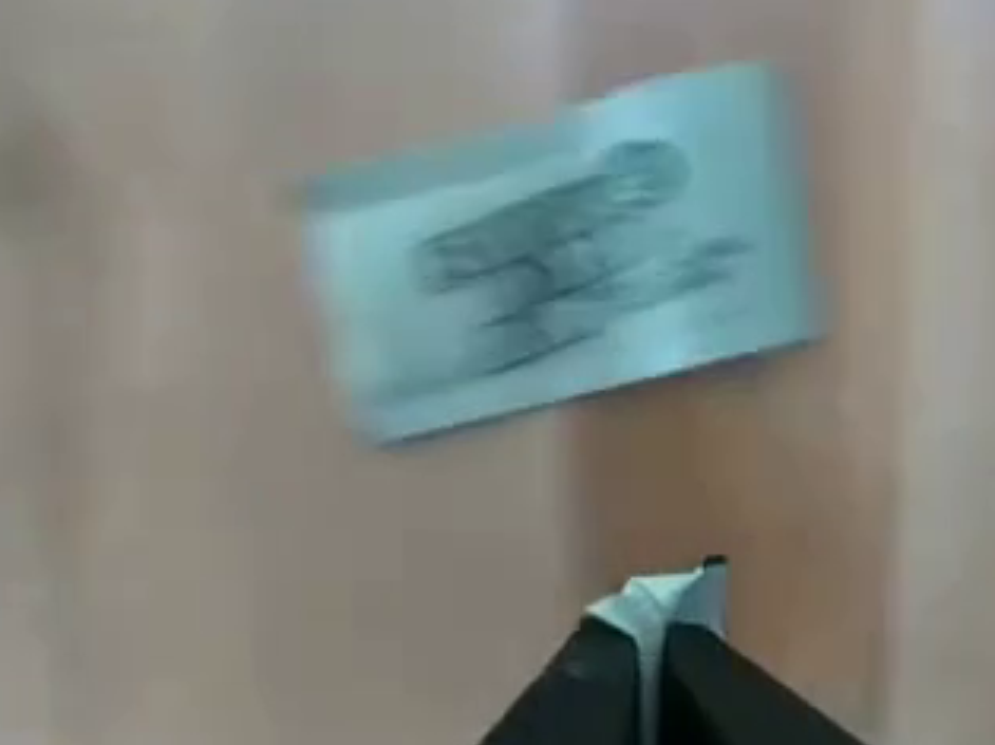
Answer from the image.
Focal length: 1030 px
**Question:** Depth reading at the pale green packet at (565, 258) in cm? Reply in plain English.
**Answer:** From the lens, the pale green packet at (565, 258) is about 14.1 cm away.

**Question:** Estimate the physical length of the pale green packet at (565, 258) from the picture. (Unit: cm) Reply in plain English.
**Answer:** The object referred to as the pale green packet at (565, 258) is roughly 6.7 cm long.

**Question:** how wide the pale green packet at (565, 258) is in cm? Reply in plain English.
**Answer:** The pale green packet at (565, 258) is roughly 3.6 cm across.

